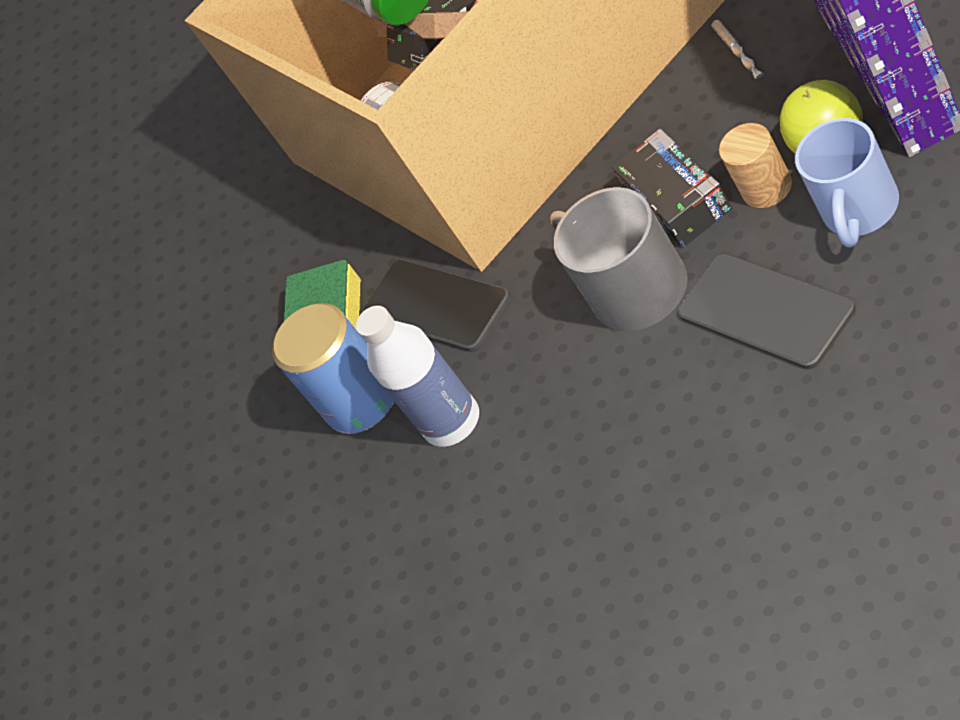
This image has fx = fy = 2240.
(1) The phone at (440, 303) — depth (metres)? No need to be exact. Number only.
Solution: 2.1
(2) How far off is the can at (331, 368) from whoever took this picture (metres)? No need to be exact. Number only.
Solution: 2.0
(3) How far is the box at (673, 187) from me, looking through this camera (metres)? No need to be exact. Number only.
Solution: 2.0
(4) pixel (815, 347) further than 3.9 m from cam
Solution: No
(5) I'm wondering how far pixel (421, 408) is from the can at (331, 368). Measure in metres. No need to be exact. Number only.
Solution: 0.1
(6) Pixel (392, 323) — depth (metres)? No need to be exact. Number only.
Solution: 1.9
